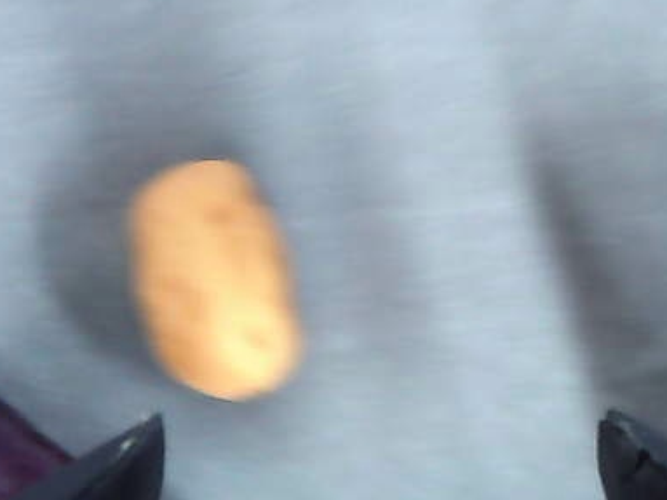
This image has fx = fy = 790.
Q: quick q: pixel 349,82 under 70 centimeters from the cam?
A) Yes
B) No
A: A
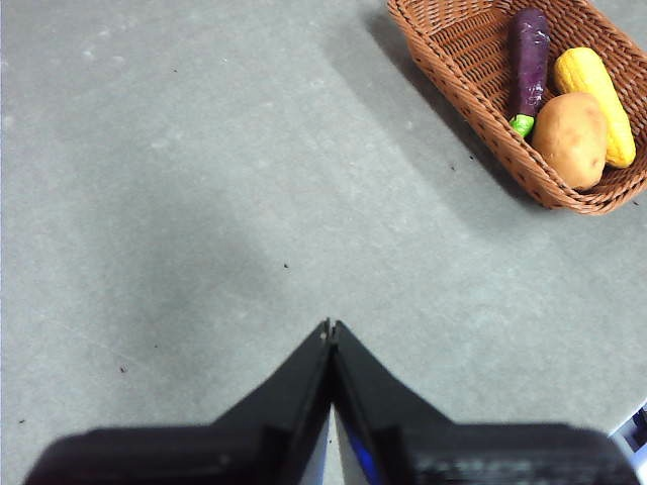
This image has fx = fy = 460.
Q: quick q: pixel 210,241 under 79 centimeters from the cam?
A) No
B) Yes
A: B
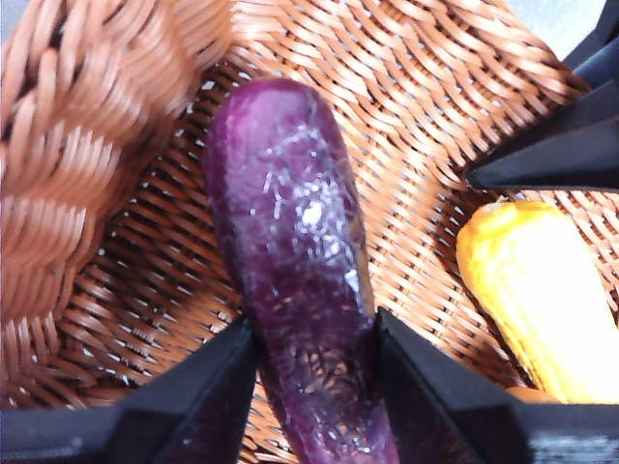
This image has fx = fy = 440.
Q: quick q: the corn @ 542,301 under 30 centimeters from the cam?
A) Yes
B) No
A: A
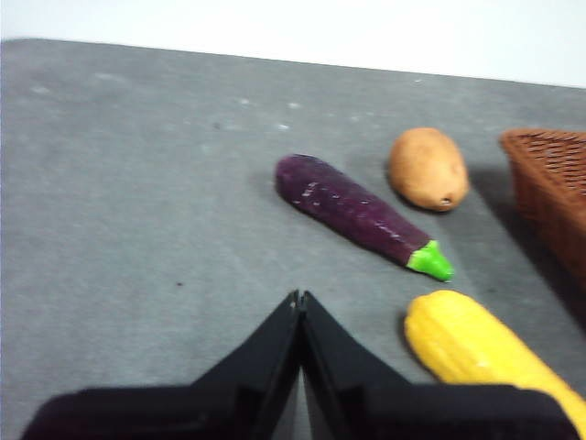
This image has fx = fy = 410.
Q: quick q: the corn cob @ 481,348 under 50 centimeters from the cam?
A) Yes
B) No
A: A
